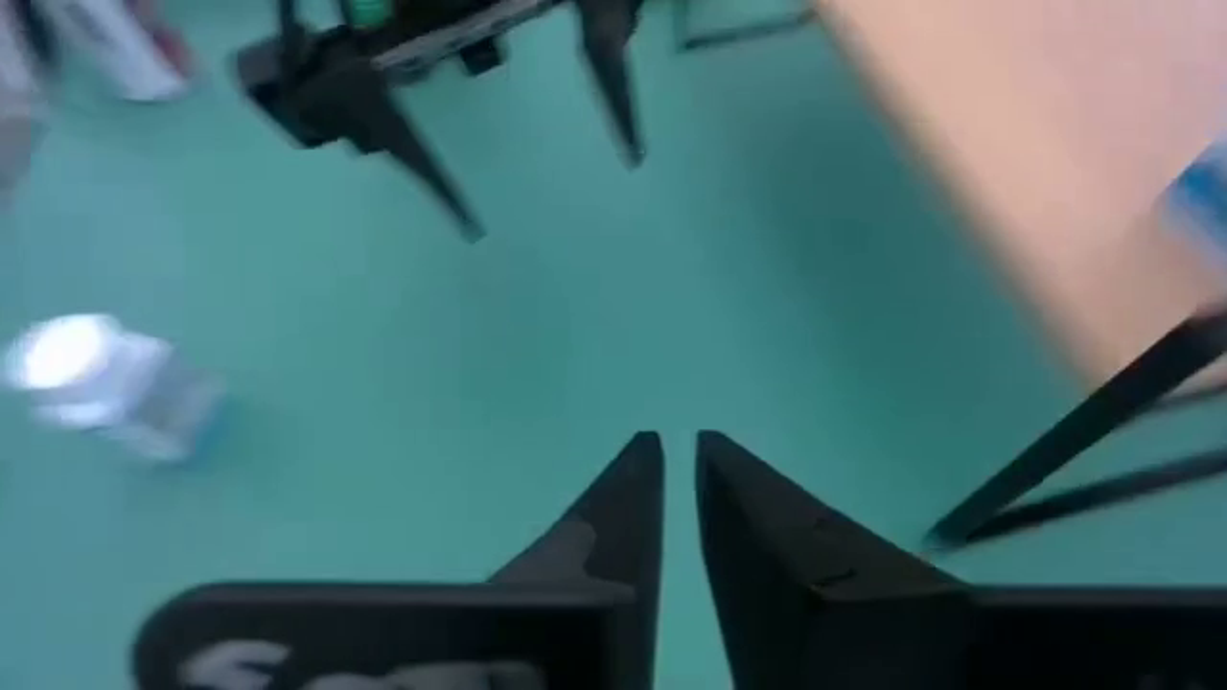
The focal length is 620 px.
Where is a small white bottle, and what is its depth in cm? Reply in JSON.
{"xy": [108, 382], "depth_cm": 28.0}
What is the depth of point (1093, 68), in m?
0.234
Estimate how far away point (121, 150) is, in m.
0.465
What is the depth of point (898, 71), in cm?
23.9
